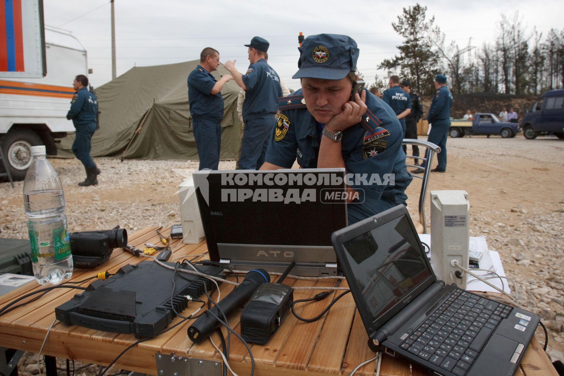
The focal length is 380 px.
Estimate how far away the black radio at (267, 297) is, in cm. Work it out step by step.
Opposite edges: (295, 262), (242, 337)
Real span across the line of sight ≈ 24.1 cm
Span in pixels = √((295 - 242)² + (337 - 262)²) = 92 px
Depth = focal length × real span / span in pixels = 380 × 24.1 / 92 = 99.5 cm
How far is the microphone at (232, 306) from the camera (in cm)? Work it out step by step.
Opposite edges: (189, 339), (266, 270)
Real span across the line of sight ≈ 30.2 cm
Span in pixels = √((266 - 189)² + (339 - 270)²) = 103 px
Depth = focal length × real span / span in pixels = 380 × 30.2 / 103 = 111.4 cm
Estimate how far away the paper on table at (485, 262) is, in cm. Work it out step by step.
Opposite edges: (419, 234), (510, 293)
Real span across the line of sight ≈ 42.5 cm
Span in pixels = √((510 - 419)² + (293 - 234)²) = 108 px
Depth = focal length × real span / span in pixels = 380 × 42.5 / 108 = 149.5 cm
